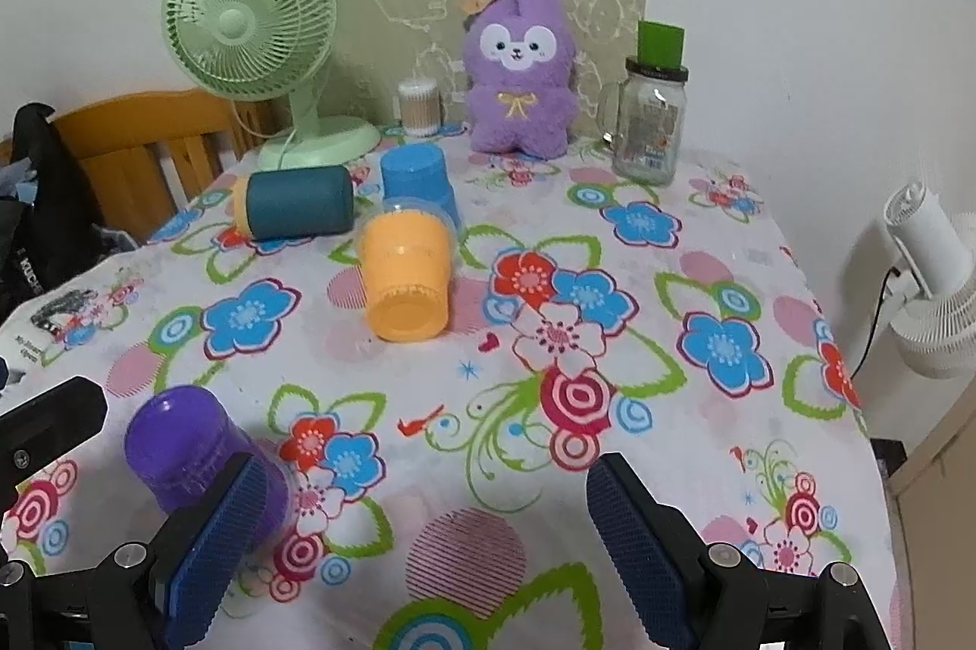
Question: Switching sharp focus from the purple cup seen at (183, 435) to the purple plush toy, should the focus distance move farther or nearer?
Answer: Farther

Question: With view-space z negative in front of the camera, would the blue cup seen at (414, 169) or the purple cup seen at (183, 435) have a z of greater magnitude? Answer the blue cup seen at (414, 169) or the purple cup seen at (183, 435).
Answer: The blue cup

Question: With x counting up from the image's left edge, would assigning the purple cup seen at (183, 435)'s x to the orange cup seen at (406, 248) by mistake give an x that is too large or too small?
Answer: Too small

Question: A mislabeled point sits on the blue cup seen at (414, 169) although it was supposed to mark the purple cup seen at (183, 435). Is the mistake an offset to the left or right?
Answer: Right

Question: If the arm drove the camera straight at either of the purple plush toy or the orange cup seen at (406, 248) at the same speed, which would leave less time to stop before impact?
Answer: The orange cup

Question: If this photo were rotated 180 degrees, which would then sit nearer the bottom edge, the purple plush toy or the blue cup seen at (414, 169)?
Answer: The purple plush toy

